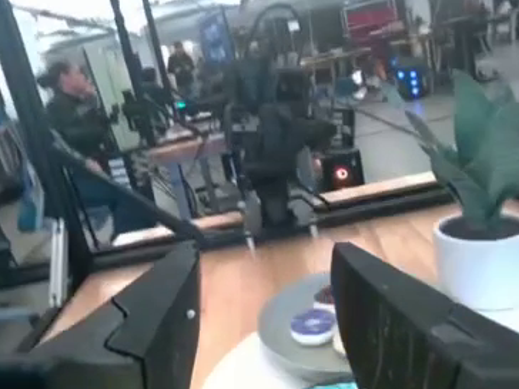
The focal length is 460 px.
(1) How far does the grey plate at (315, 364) sit to either side of the jaws?
A) left 3.2 in B) right 3.2 in
Solution: B
(2) Along the approach direction, how far must the gripper still advance to reach the grey plate?
A) 10.5 in B) 4.2 in C) 16.8 in D) 6.6 in
Solution: A
(3) What vertical offset, in the gripper frame, lies between the grey plate and the gripper's approach axis?
A) down 9.8 in B) up 9.8 in
Solution: A
